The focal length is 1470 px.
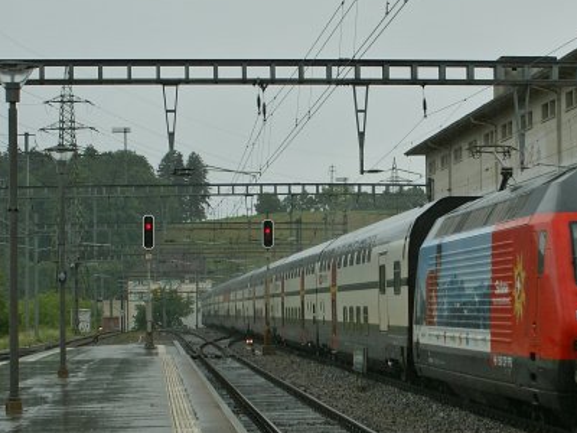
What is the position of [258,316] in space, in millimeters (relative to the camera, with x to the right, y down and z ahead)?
(-1199, 4149, 61313)

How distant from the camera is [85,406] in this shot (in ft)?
81.0

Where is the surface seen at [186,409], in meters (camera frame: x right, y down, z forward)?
(-1.57, 3.00, 23.22)

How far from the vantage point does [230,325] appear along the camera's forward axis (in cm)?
7782

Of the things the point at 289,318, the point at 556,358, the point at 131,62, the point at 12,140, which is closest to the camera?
the point at 556,358

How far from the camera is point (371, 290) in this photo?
31.9m

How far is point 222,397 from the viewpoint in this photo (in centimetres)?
2864

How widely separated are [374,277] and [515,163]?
3095 cm

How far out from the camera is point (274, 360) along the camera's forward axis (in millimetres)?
47074

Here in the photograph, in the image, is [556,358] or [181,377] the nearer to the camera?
[556,358]

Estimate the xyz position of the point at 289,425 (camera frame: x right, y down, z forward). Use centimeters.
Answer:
(2, 320, 2275)

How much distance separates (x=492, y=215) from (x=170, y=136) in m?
11.1

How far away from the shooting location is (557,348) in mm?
17142

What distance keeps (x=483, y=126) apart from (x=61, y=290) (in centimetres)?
2941

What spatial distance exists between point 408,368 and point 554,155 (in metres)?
30.0

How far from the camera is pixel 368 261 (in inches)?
1282

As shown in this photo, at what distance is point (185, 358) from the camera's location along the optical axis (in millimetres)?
45615

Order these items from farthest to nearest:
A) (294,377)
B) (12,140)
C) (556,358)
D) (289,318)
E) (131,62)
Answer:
(289,318)
(294,377)
(131,62)
(12,140)
(556,358)

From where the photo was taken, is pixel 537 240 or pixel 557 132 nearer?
pixel 537 240

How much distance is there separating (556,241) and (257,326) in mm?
45183

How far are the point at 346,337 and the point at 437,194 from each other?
1631 inches

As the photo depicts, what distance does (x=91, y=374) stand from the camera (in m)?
35.6

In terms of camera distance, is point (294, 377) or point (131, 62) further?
point (294, 377)
